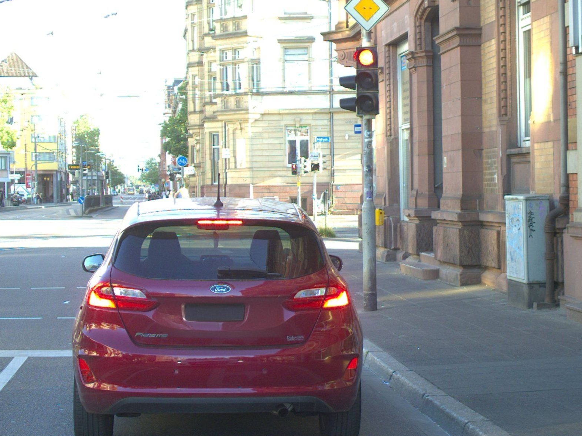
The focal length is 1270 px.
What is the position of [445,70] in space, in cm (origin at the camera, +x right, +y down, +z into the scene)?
(246, -234, 2016)

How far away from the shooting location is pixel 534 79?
1644 centimetres

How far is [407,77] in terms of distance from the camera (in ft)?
74.4

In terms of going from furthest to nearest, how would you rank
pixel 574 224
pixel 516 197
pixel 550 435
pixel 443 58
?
pixel 443 58 > pixel 516 197 > pixel 574 224 > pixel 550 435

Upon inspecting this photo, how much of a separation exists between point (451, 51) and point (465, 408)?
35.0 ft

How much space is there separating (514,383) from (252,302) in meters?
3.27

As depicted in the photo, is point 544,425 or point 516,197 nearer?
point 544,425

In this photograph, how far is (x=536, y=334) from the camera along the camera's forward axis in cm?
1217

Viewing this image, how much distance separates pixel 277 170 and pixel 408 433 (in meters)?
57.6

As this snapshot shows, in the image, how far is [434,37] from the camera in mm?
20131

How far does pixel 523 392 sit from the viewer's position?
9000 millimetres

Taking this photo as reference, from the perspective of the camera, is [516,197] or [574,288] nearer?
[574,288]

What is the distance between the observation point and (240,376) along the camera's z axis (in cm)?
684

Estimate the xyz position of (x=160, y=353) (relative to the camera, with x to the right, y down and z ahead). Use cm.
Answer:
(-71, 74, 694)

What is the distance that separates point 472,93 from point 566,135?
3.27 metres

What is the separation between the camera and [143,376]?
6.86 meters

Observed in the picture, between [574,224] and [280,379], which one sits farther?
[574,224]

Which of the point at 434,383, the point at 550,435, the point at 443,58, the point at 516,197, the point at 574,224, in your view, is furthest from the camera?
the point at 443,58

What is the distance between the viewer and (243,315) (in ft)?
22.7

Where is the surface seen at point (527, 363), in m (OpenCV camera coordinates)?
(1.94, 1.19, 10.37)

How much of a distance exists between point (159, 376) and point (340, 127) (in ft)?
193

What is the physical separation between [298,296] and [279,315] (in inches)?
6.8

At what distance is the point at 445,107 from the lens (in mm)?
20175
